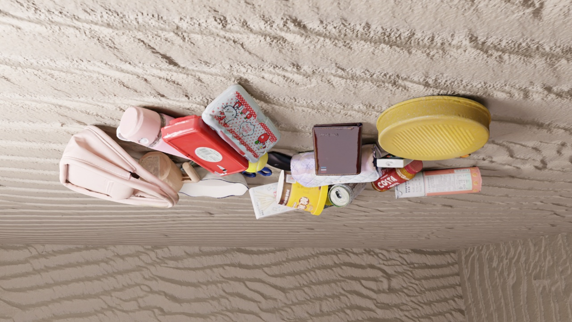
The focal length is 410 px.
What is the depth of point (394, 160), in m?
0.88
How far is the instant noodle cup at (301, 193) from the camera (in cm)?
106.8
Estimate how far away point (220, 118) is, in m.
0.68
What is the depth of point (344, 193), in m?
1.02
